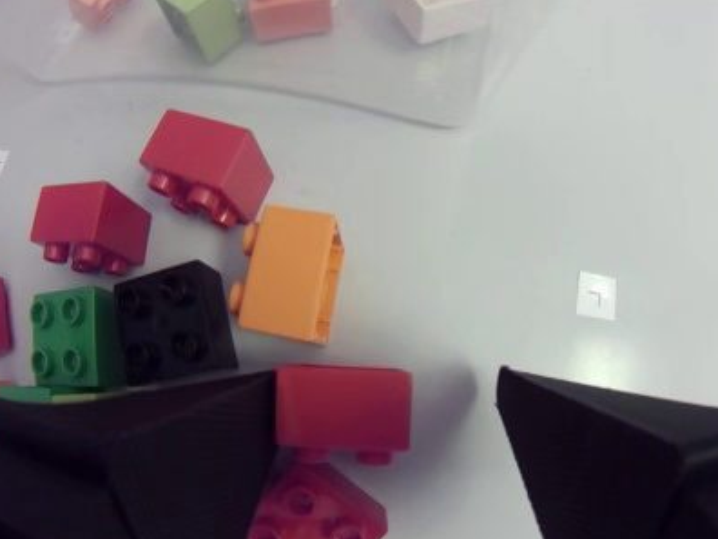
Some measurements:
Measured in 3D, the distance from the surface at (60, 338) to the surface at (285, 516) is 9 cm.
The vector from the surface at (298, 389) to the surface at (252, 220) has a length of 6 cm.
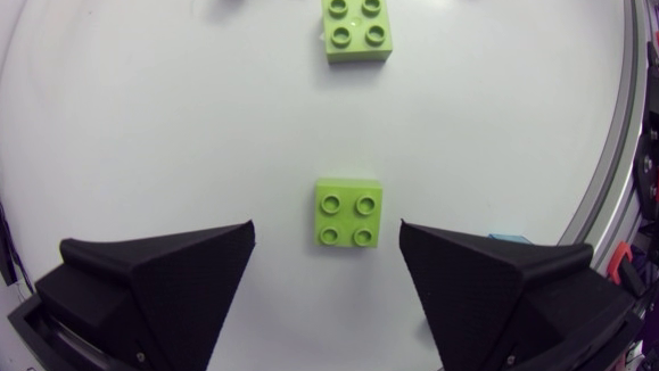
Measured in 3D, the distance from the surface at (163, 166) to the surface at (346, 182) is 12 cm.
The vector from the surface at (310, 107) to the surface at (248, 27) has a length of 6 cm.
